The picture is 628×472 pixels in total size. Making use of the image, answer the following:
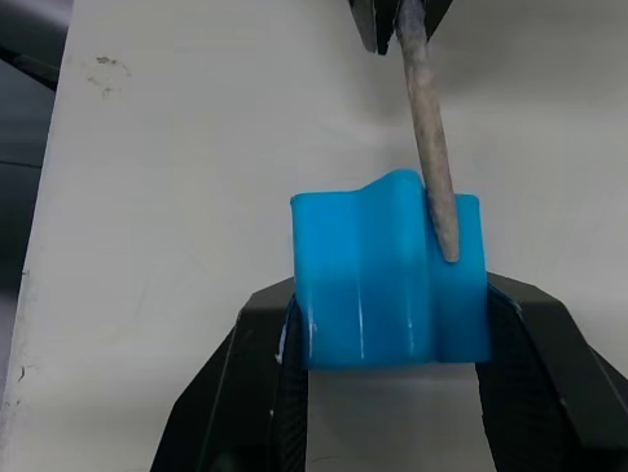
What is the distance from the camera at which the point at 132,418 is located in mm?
95

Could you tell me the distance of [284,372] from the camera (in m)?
0.069

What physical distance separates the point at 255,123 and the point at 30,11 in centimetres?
26.5

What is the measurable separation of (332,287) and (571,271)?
5.4cm

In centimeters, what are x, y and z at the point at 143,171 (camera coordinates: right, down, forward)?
(-3.5, -1.3, 10.7)

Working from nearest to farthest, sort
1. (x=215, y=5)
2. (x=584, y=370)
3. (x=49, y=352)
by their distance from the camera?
1. (x=584, y=370)
2. (x=49, y=352)
3. (x=215, y=5)

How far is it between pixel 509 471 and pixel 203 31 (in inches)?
4.20

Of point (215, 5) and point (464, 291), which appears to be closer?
point (464, 291)

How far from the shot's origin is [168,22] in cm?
11.6

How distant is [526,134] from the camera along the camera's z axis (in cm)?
10.9

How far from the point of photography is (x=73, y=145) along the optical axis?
0.108m

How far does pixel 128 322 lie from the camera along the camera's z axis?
9.9 cm

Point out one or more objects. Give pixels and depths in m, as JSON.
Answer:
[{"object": "bright blue block", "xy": [385, 285], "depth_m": 0.078}]

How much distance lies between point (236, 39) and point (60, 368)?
78 mm

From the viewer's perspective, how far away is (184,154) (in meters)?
0.108

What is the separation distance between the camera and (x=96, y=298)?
100 mm

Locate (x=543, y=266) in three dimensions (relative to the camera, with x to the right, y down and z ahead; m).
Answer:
(0.047, 0.006, 0.101)

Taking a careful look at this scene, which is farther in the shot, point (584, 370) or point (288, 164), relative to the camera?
point (288, 164)
